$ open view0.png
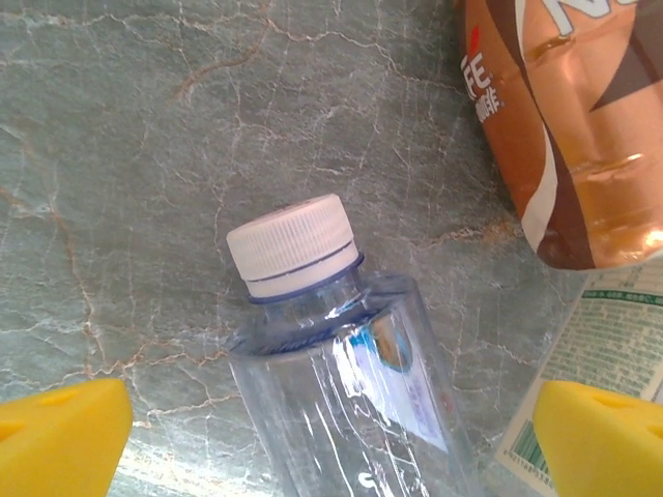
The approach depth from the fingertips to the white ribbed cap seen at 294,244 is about 1.7 cm.
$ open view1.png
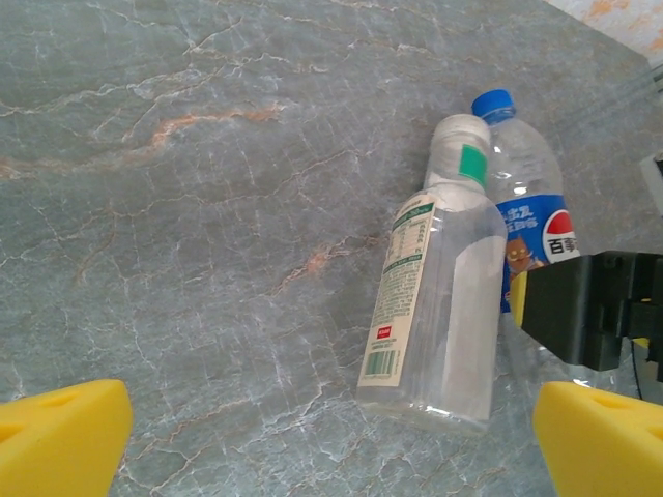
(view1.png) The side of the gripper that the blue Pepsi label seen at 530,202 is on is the right.
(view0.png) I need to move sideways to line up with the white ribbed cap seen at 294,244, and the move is 0.9 cm to the left.
